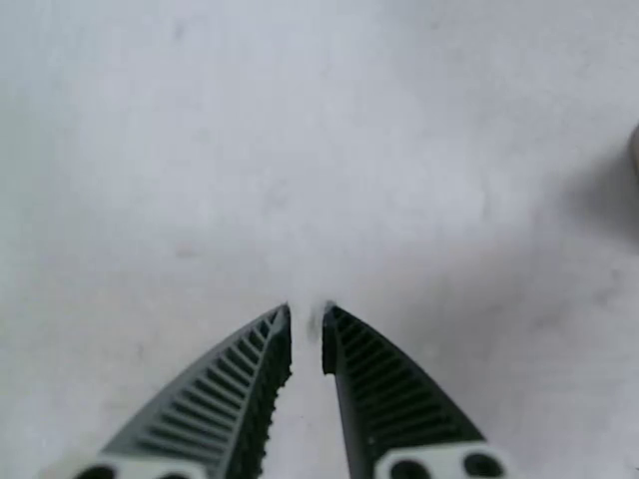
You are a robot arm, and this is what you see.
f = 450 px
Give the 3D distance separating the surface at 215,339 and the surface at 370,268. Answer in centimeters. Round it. 6 centimetres
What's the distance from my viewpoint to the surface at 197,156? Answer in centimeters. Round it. 17 centimetres
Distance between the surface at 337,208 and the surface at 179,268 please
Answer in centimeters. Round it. 6 centimetres
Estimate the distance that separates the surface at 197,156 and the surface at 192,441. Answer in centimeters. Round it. 11 centimetres
